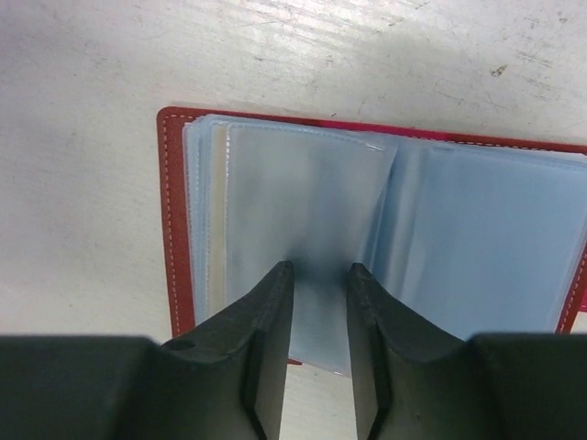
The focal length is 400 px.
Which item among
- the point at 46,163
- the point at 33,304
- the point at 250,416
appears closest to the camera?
the point at 250,416

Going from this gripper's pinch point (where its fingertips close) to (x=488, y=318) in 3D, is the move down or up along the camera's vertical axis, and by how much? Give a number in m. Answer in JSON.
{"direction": "down", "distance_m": 0.019}

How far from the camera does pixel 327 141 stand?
133mm

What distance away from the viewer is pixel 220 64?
0.14 meters

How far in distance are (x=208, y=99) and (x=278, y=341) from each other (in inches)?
3.49

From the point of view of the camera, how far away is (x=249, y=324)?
0.280 feet

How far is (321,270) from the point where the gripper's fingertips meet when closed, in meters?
0.002

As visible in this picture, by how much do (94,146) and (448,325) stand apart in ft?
0.50

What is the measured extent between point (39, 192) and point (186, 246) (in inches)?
2.53

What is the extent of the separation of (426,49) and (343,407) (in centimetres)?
15.4

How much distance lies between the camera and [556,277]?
0.438 feet

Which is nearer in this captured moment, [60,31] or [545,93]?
[545,93]

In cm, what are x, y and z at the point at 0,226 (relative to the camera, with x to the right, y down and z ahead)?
(-12.4, 0.3, 17.9)

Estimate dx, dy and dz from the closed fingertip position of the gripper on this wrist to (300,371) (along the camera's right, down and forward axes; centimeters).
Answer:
(-0.6, 5.0, 2.9)

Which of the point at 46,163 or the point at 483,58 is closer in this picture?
the point at 483,58

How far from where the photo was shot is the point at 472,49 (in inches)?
4.83

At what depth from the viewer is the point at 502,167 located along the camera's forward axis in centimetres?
12.5

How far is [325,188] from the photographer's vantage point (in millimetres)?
138

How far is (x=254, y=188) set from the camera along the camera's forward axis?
0.14m

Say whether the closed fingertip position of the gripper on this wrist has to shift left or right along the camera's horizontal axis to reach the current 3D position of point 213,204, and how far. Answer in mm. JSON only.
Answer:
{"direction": "left", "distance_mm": 39}

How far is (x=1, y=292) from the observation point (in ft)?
0.63

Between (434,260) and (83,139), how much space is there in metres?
0.14

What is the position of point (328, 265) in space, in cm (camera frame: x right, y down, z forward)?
(1.3, 1.7, 14.8)

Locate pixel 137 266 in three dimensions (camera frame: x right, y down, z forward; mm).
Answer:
(-66, 20, 174)

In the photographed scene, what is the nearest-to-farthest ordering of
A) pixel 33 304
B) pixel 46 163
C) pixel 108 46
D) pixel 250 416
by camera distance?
pixel 250 416, pixel 108 46, pixel 46 163, pixel 33 304

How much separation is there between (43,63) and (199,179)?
0.230 feet

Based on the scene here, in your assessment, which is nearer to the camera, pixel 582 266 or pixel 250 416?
pixel 250 416
